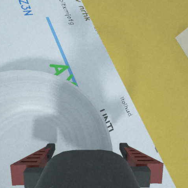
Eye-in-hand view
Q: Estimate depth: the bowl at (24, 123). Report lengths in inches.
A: 5.7 in
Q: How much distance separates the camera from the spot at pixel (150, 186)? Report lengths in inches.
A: 6.8 in
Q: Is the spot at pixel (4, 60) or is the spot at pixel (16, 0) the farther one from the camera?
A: The spot at pixel (16, 0)
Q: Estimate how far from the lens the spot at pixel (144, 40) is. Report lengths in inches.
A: 65.1 in
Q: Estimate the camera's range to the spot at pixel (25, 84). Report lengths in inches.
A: 5.4 in
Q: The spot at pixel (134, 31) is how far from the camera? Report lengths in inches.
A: 65.2 in
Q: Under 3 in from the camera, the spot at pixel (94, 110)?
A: No
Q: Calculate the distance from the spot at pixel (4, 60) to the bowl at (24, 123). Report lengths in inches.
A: 3.7 in
